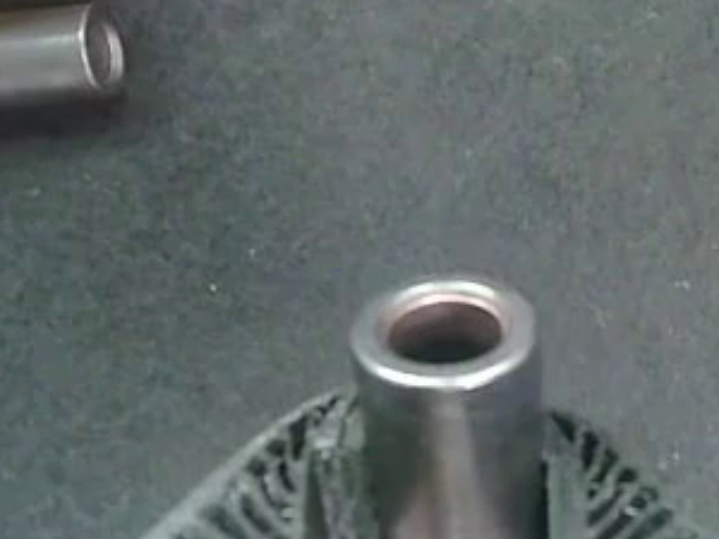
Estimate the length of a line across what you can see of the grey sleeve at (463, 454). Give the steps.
Actual size ≈ 1.9 cm
Endpoints: (365, 465), (541, 447)
Size in pixels = √((541 - 365)² + (465 - 447)²) = 177 px
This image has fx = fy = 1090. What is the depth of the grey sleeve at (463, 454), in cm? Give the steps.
Depth = focal length × actual size / size in pixels = 1090 × 1.9 / 177 = 11.7 cm
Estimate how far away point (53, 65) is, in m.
0.204
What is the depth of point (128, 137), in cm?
22.0
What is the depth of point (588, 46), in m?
0.211
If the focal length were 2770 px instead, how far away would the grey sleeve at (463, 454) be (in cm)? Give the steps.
Depth = focal length × actual size / size in pixels = 2770 × 1.9 / 177 = 29.7 cm
